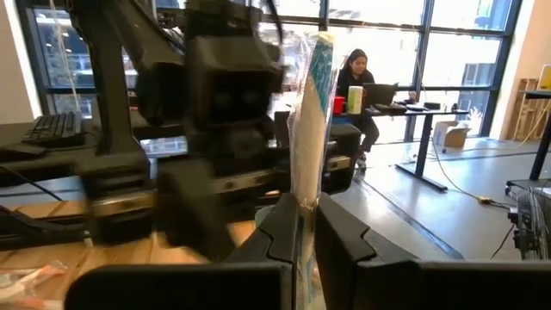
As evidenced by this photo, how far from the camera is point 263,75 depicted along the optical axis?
0.558ft

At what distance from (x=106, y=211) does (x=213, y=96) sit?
8.8 centimetres

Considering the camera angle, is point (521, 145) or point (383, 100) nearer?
point (383, 100)

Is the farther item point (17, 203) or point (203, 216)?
point (17, 203)

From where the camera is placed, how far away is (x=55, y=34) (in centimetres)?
283.7

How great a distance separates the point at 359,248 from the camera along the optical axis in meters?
0.063

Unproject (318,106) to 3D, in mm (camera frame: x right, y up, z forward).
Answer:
(12, 15, 86)

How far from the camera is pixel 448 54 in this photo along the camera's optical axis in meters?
3.926

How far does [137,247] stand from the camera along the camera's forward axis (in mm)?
482

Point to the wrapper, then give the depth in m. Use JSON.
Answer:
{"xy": [303, 184], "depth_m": 0.095}

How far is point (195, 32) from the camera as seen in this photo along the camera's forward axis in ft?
0.678

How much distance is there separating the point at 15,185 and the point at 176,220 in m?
0.771

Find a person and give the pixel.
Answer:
[357, 82]

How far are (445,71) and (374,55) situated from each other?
3.979 feet

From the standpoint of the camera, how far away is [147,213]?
17.0cm

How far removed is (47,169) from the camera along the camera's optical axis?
69.7 centimetres

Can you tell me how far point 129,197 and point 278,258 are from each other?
0.434ft

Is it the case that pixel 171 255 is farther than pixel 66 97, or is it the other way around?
pixel 66 97

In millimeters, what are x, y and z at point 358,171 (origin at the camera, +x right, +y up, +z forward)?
(907, -199, 3255)
